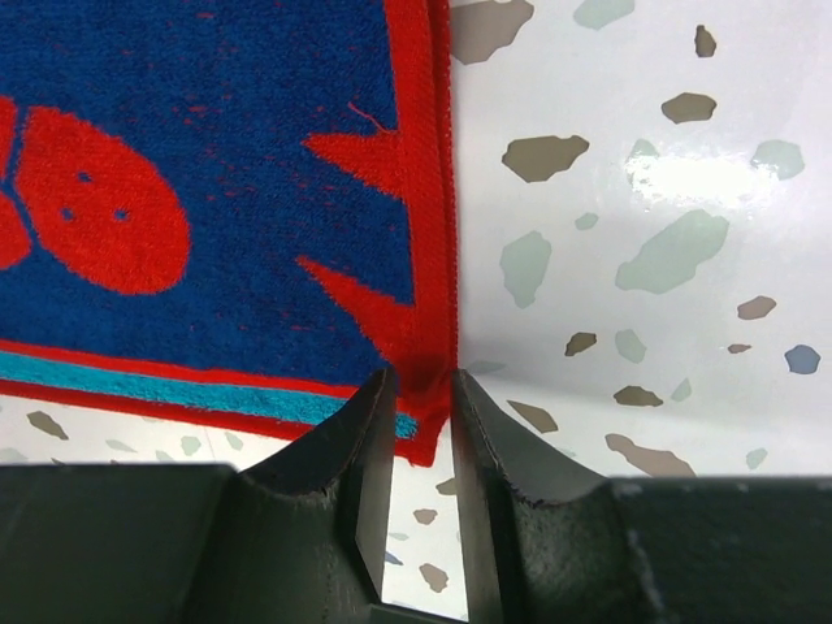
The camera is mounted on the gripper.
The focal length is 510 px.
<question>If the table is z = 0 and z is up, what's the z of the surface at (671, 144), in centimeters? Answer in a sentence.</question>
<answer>Its height is 0.0 cm.</answer>
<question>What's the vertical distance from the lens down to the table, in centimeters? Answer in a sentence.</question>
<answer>It's 12.5 cm up.</answer>
